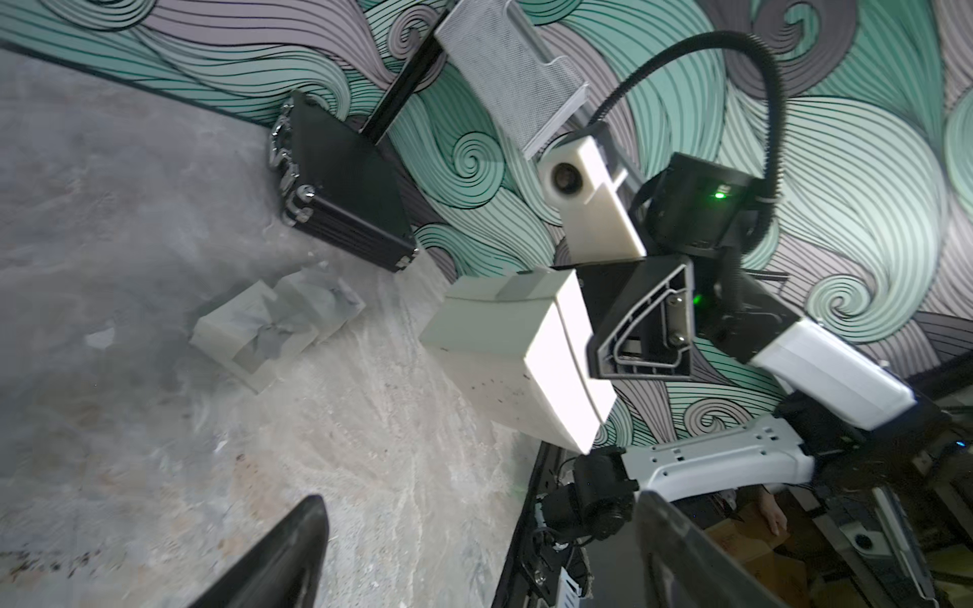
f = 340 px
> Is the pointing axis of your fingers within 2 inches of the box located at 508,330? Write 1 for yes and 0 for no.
1
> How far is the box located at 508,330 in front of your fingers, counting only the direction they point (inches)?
2.6 inches.
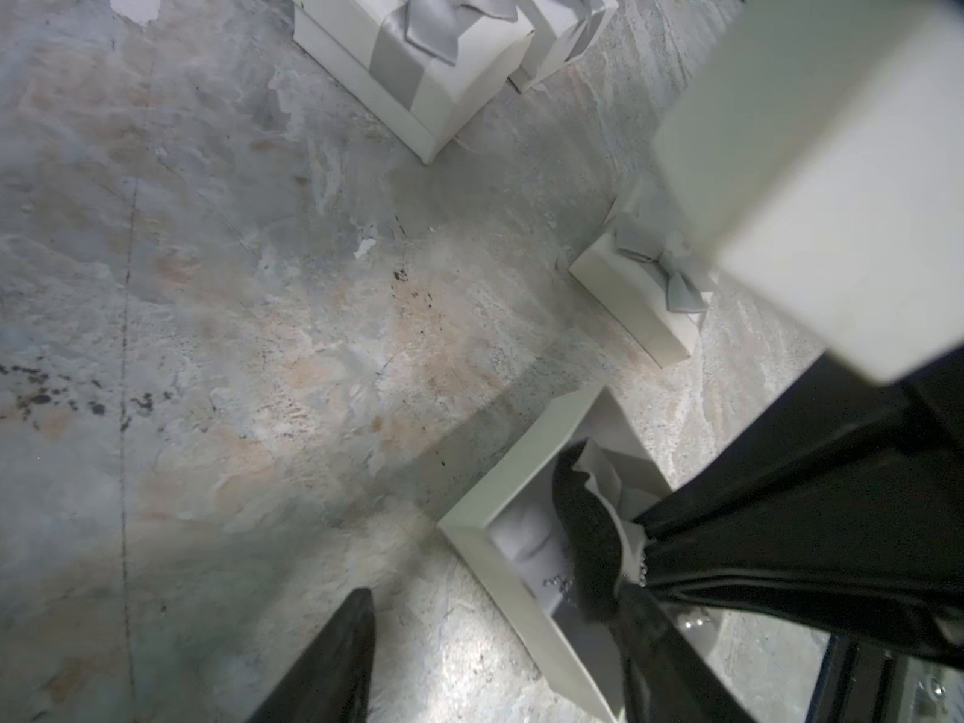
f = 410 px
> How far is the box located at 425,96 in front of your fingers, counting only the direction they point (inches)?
5.0 inches.
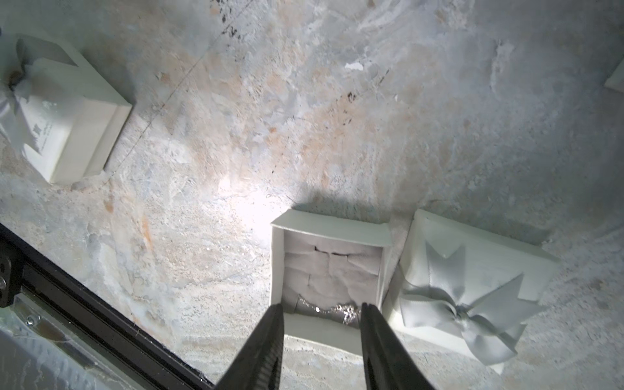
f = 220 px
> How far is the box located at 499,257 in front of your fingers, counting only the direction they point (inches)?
1.2 inches.
